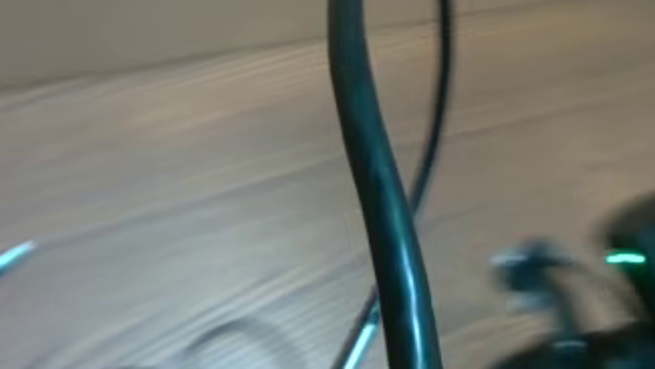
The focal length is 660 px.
- measured depth of the spot at (535, 287): 411 millimetres
- point-to-point distance the spot at (331, 297)–the spot at (234, 132): 201 millimetres
- the spot at (331, 297) distance from viewpoint: 629 millimetres
- the spot at (146, 218) distance from lens: 636 millimetres
- the spot at (234, 132) camera depth: 702 millimetres
- estimated 3D distance, the spot at (535, 287) to the spot at (593, 174): 420 millimetres
